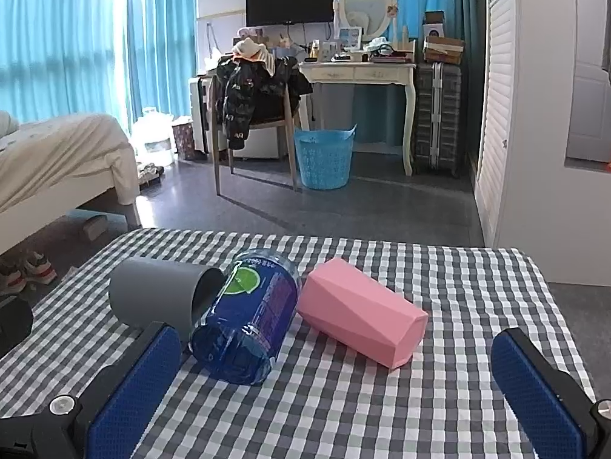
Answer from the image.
Setting something down next to the pink cup @ column 365, row 319 but not between the pink cup @ column 365, row 319 and the grey cup @ column 156, row 297, which side of the pink cup @ column 365, row 319 should it go, right or left?

right

If the image is cropped to the columns between its right edge and the blue cup @ column 247, row 322's center, is the pink cup @ column 365, row 319's center inside the crop?

yes

Which side edge of the image, left or right, would the grey cup @ column 156, row 297 reach if pushed sideways along the longest route out?

right

